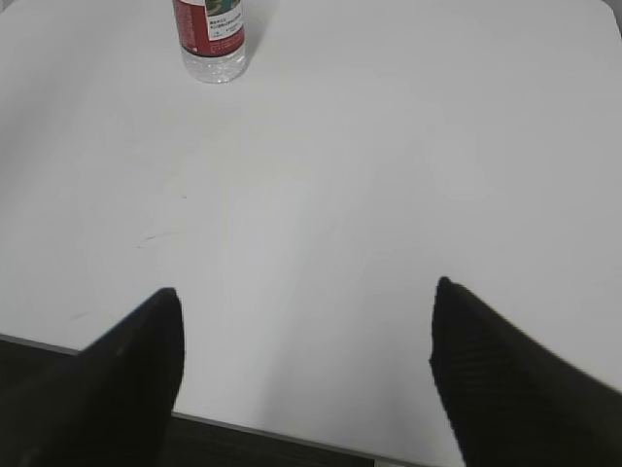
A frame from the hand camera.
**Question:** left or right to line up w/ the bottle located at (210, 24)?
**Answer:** left

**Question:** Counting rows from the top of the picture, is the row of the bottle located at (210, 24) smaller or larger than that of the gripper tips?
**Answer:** smaller

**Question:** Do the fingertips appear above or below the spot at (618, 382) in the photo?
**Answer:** above

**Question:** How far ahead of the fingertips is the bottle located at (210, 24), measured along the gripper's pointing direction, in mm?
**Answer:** 363

